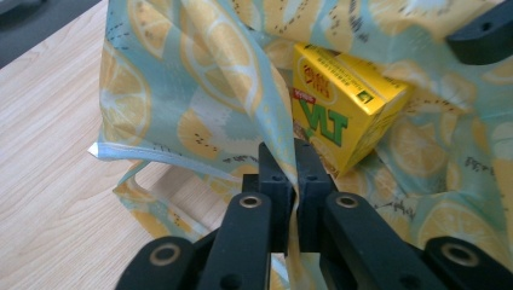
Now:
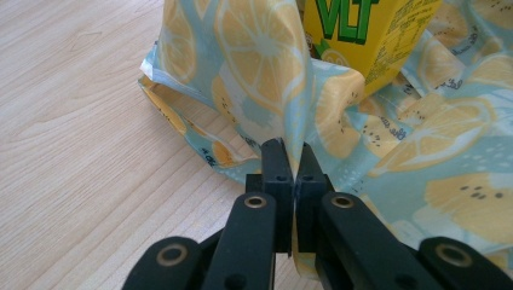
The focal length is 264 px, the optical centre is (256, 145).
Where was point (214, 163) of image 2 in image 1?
hidden
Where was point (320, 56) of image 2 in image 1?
[308, 137]
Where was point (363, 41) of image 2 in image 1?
[339, 145]
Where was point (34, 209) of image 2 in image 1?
[84, 278]
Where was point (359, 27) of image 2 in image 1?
[336, 134]
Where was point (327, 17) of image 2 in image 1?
[310, 117]
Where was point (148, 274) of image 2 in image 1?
on the gripper
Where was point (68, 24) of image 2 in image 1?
[92, 102]
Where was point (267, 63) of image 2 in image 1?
hidden
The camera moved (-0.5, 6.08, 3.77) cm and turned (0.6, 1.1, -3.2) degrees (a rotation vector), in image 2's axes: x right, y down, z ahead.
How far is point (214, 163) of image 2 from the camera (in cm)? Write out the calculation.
In image 1: hidden, so can't triangulate
Estimated depth ≈ 17.0 cm
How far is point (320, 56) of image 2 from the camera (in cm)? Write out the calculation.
In image 1: (308, 137)
Lens distortion: small
Without the rotation = (308, 137) rotated by (-0.6, -1.1, 3.2) degrees = (303, 143)
Shift in y = 143 - 56 = 87 px
Pixels from centre = 143 - 145 = -2 px
Depth = (focal length · move down - pixels from centre · move ahead) / shift = (264 · 6.08 - (-2) · 3.77) / 87 = (1605.12 - (-7.54)) / 87 = 1612.66 / 87 = 18.5 cm
